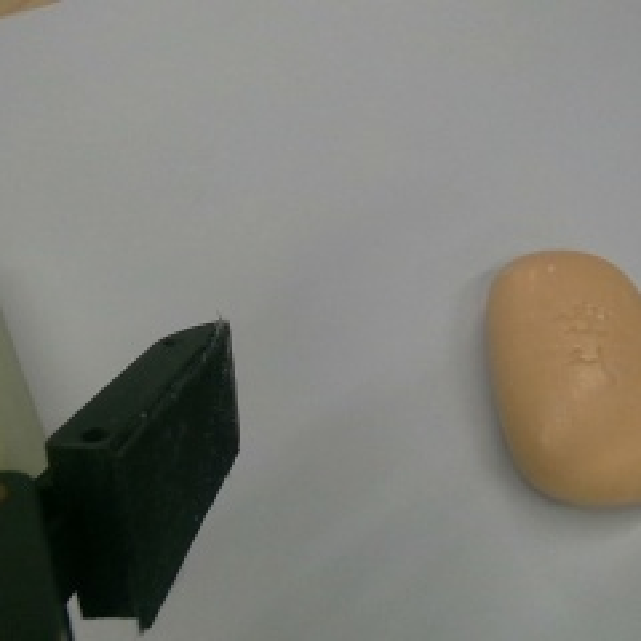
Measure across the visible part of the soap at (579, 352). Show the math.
Physical size ~ 8.5 cm
Opposite edges: (576, 253), (585, 507)
Apparent size = sqrt((585 - 576)**2 + (507 - 253)**2) = 254 px
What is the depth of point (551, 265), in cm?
20.0
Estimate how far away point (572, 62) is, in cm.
30.8
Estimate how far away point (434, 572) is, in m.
0.17
